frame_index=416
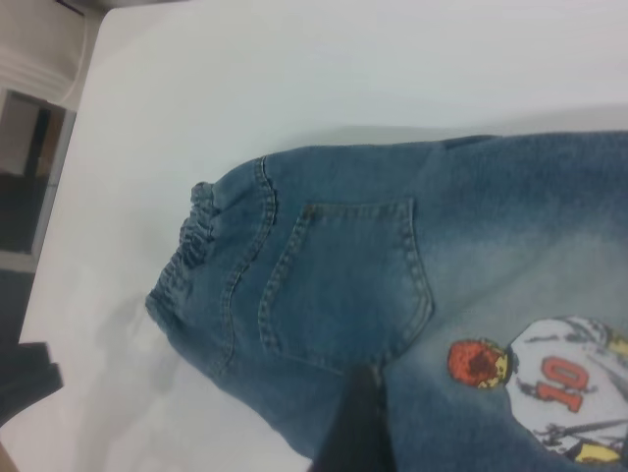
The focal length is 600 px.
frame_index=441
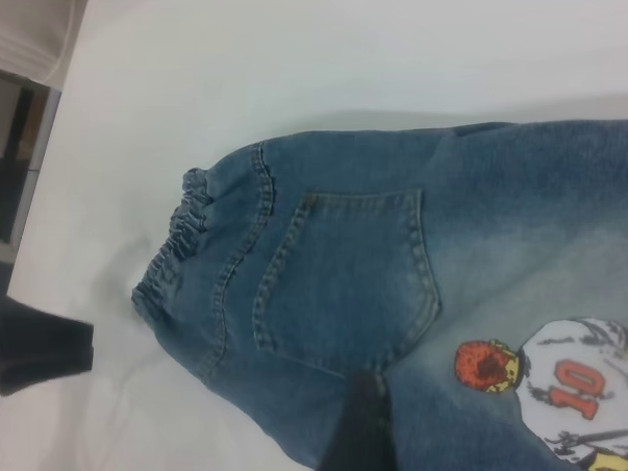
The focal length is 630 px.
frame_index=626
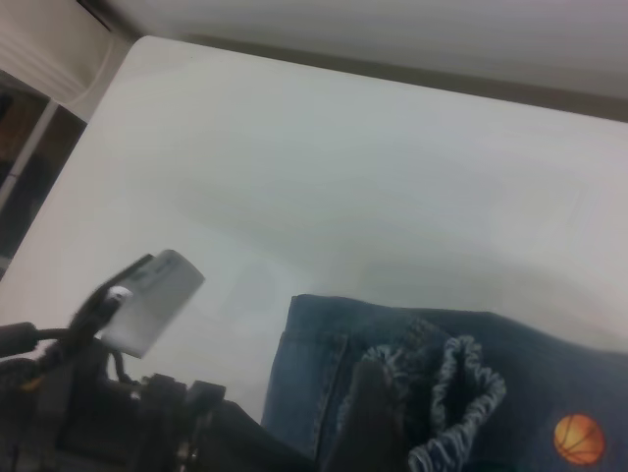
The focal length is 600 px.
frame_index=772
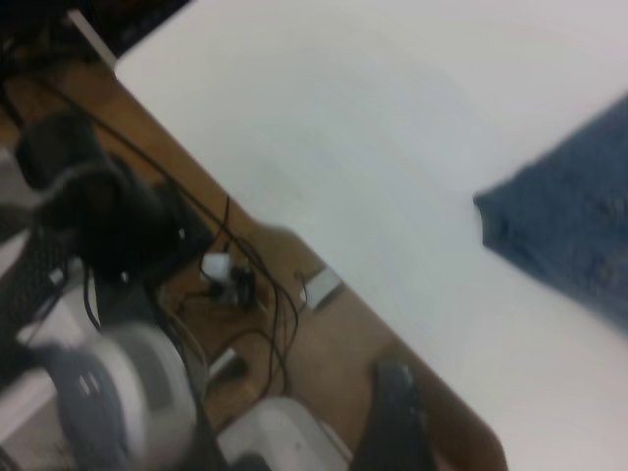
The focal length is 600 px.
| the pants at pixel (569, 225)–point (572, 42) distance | 0.235 m. |
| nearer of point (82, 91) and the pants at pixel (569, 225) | The pants at pixel (569, 225). |
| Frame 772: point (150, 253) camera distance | 0.602 m. |
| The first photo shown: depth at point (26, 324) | 0.793 m. |
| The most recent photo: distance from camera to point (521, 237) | 0.599 m. |
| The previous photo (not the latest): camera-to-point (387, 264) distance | 0.479 m. |
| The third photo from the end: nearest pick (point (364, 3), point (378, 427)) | Point (378, 427). |
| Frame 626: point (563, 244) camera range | 0.407 m. |
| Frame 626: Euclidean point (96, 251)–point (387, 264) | 0.395 m. |
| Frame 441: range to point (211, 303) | 0.421 m. |
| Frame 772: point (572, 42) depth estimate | 0.682 m. |
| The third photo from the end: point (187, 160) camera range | 0.567 m. |
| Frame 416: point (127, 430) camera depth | 0.576 m. |
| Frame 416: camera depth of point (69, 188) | 0.767 m. |
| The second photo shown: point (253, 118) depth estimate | 0.513 m. |
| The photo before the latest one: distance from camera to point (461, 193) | 0.467 m. |
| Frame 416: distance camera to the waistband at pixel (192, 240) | 0.457 m. |
